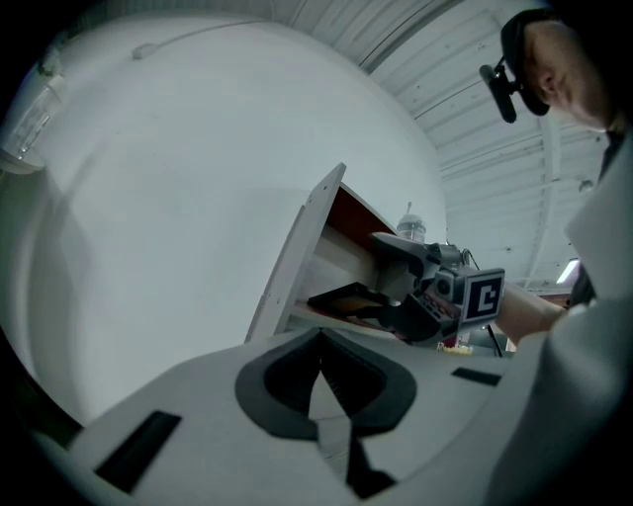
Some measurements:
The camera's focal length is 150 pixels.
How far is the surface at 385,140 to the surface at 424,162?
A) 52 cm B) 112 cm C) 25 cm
A
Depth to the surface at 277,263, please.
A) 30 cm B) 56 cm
A
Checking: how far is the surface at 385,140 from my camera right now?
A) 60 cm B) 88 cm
A
